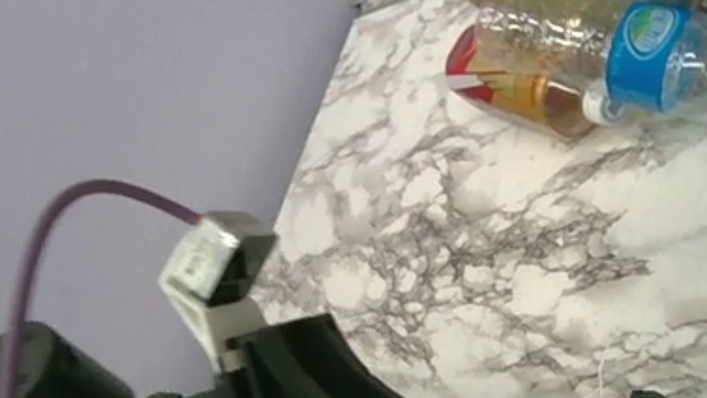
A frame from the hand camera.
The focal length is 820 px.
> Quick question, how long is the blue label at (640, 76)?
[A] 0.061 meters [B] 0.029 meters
A
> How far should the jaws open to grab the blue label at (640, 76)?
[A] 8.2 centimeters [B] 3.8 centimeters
B
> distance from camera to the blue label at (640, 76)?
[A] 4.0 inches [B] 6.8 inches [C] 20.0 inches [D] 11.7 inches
C
